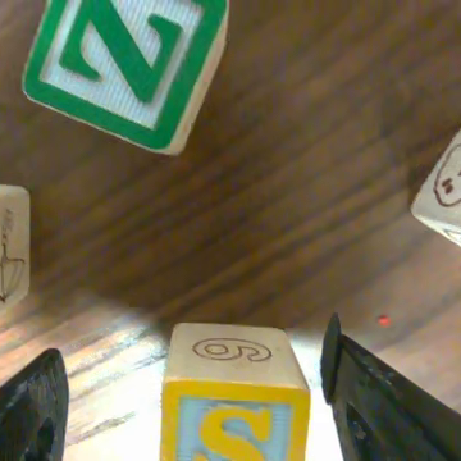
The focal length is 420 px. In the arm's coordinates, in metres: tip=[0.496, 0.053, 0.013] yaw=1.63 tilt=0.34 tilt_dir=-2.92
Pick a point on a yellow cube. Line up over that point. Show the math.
Yellow cube: pixel (234, 386)
Where the gripper would land: (185, 381)
Gap right in the image ≈ 0.010 m
Gap up in the image ≈ 0.005 m
Image right, in the arm's axes = (cos(yaw), sin(yaw)) = (cos(1.63), sin(1.63)) = (-0.059, 0.998)
Image up, in the arm's axes = (-sin(yaw), cos(yaw)) = (-0.998, -0.059)
Move = gap right × image right + gap up × image up = 0.010 × (-0.059, 0.998) + 0.005 × (-0.998, -0.059) = (-0.006, 0.010) m
Target = tip + move = (0.496, 0.053) + (-0.006, 0.010) = (0.490, 0.063) m
Distance to move = √((-0.006)² + 0.010²) = 0.012 m
Lined up before the move (within 0.02 m)? 0.012 < 0.02, so yes
